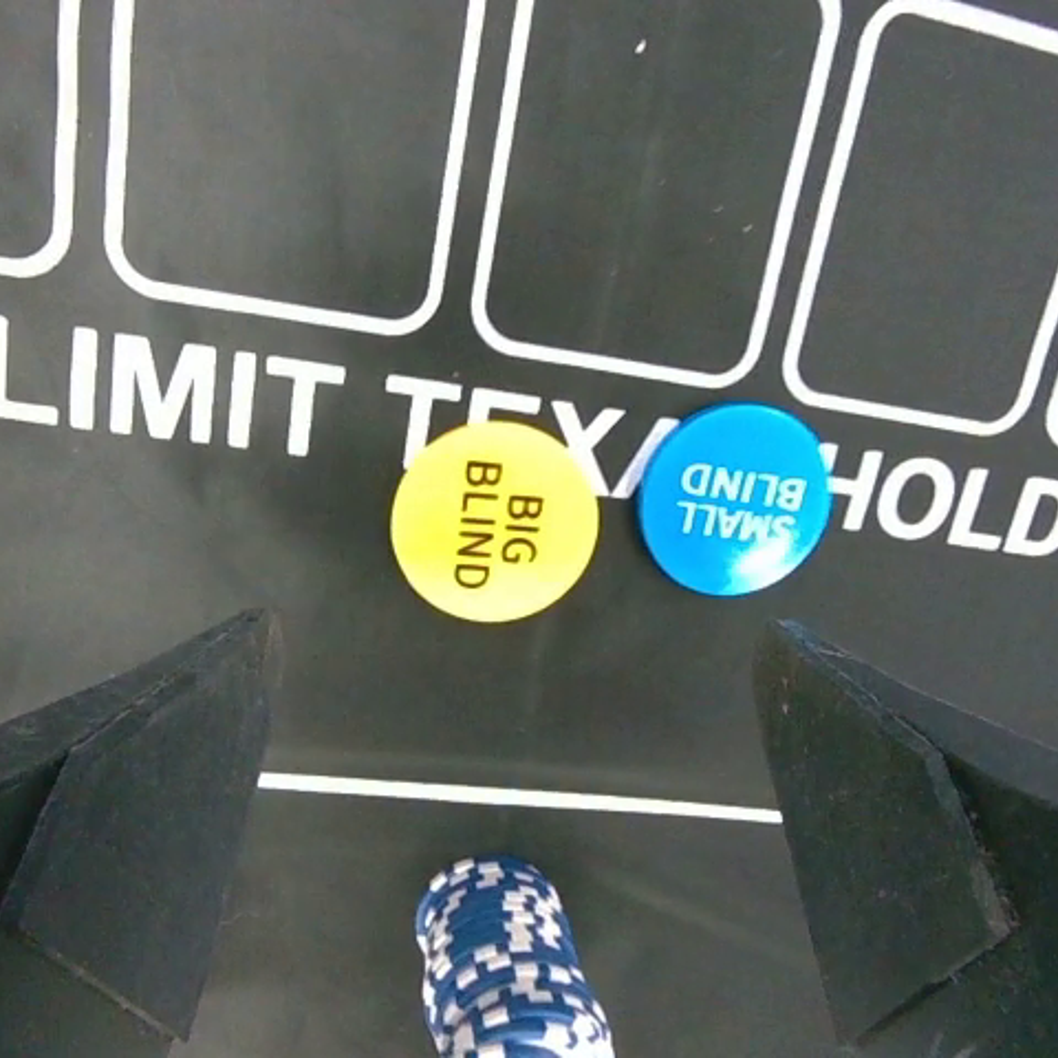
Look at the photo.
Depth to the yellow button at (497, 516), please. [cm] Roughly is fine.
21 cm

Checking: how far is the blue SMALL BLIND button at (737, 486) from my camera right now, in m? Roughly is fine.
0.22 m

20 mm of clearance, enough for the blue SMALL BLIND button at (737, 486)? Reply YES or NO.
NO

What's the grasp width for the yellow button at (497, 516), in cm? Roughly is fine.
5 cm

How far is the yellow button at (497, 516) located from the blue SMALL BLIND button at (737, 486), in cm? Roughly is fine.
6 cm

